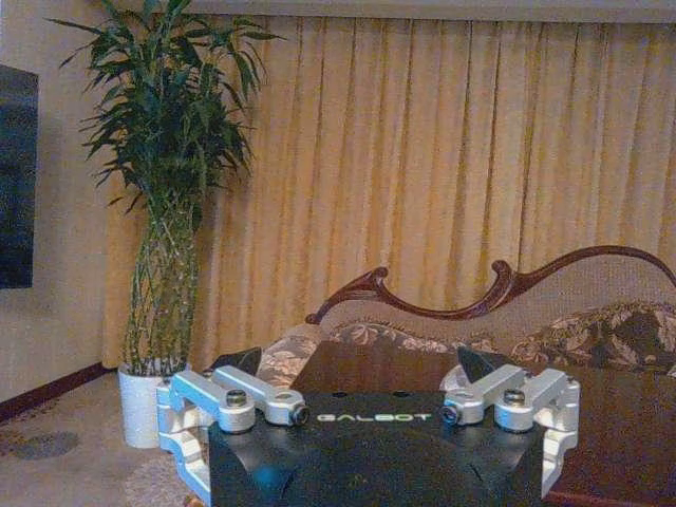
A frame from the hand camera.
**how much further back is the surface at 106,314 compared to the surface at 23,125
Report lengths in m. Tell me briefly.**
Looks like 0.91 meters.

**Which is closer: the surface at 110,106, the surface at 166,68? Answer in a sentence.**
The surface at 166,68 is closer to the camera.

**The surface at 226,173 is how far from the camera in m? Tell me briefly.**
2.60 meters or so.

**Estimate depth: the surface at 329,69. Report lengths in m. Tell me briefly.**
Close to 2.53 meters.

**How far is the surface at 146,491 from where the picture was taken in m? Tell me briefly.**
Estimated at 1.61 meters.

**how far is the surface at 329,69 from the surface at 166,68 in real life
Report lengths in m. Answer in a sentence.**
My estimate is 0.96 meters.

